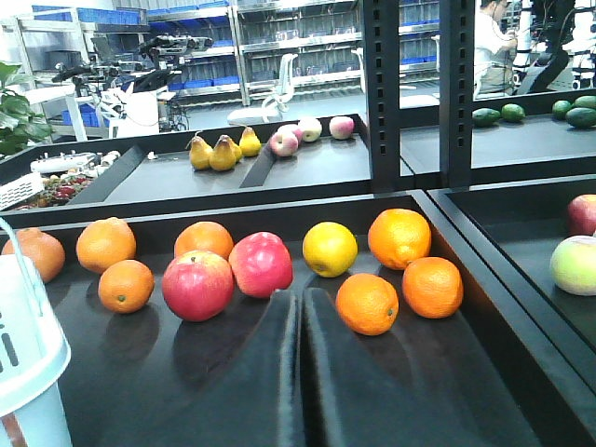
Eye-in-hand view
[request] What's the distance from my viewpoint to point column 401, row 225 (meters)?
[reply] 0.66 meters
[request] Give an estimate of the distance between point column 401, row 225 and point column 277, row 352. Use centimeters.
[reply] 60 centimeters
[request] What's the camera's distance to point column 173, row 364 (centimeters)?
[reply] 55 centimeters
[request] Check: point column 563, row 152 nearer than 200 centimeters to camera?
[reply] yep
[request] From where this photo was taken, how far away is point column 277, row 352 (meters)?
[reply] 0.08 meters
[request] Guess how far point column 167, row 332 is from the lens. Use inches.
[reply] 24 inches
